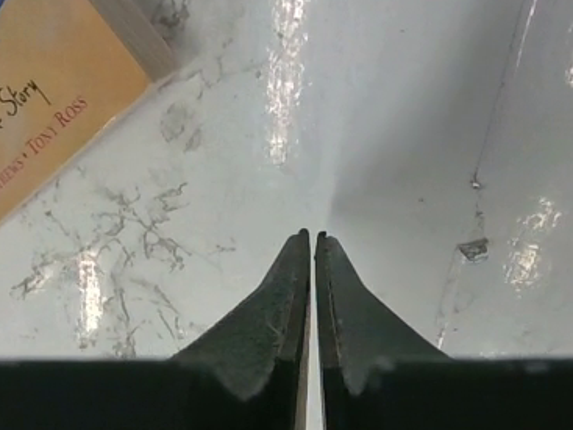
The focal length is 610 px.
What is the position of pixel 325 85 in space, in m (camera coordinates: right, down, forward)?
(0.010, -0.032, 0.147)

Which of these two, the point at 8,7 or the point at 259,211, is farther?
the point at 259,211

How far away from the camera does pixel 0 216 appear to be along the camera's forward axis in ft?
0.60

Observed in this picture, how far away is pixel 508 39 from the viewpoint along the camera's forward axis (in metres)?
0.13

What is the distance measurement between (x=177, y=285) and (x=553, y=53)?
0.410 feet

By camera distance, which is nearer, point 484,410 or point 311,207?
point 484,410

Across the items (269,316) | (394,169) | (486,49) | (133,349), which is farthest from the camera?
(133,349)

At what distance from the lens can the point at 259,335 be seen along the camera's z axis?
0.09 metres

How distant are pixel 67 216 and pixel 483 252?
0.404 ft

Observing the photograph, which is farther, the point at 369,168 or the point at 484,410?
the point at 369,168

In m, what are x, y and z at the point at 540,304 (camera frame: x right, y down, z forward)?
(0.067, 0.023, 0.158)

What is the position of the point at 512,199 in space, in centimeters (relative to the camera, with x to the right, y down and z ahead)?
(5.5, -0.4, 14.7)

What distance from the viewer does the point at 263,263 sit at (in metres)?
0.18

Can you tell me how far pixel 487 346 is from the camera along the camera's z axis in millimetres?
169

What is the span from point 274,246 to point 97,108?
0.06m

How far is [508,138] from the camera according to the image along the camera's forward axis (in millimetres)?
140

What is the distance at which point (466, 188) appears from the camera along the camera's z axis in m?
0.15

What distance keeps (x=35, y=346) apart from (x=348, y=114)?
0.483 ft

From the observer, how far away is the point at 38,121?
16.0 cm

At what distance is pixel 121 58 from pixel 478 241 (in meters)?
0.10

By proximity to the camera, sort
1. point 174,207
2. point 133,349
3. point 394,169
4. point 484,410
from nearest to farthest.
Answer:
point 484,410, point 394,169, point 174,207, point 133,349

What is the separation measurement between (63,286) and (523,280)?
0.14 m

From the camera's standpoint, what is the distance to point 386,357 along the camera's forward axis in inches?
3.16
